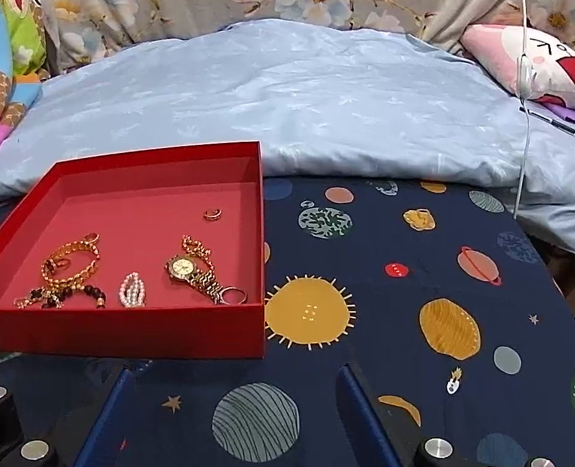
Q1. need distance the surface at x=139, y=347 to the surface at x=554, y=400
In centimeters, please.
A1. Roughly 29.0 cm.

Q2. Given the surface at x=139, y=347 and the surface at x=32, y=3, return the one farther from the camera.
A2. The surface at x=32, y=3.

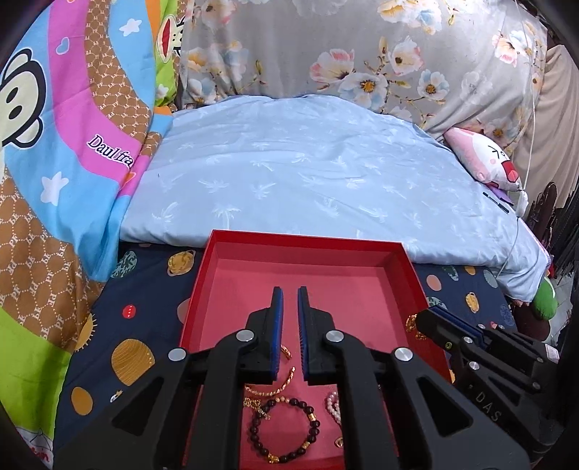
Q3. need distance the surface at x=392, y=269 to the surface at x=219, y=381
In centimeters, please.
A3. Roughly 27.3 cm.

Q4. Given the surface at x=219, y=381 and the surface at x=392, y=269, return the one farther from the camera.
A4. The surface at x=392, y=269.

